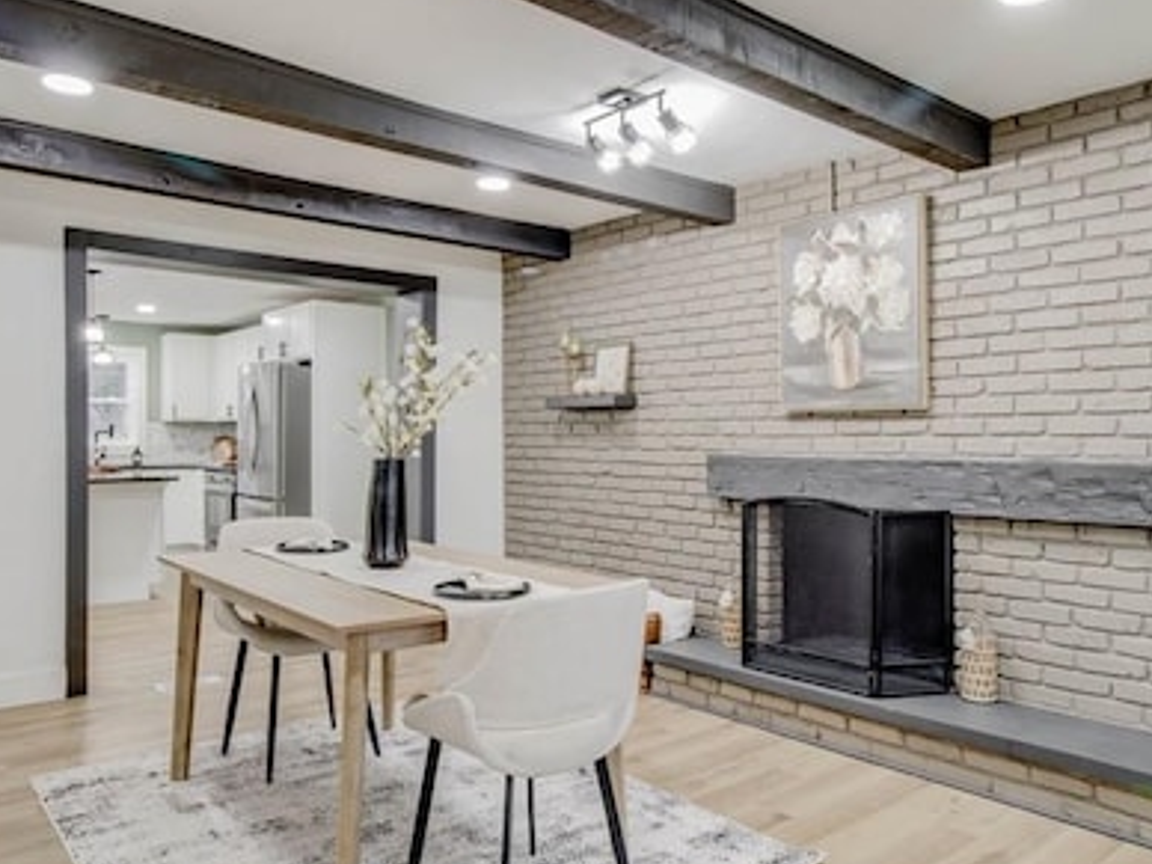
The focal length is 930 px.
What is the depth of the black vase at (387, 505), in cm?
295.9
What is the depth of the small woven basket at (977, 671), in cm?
335.7
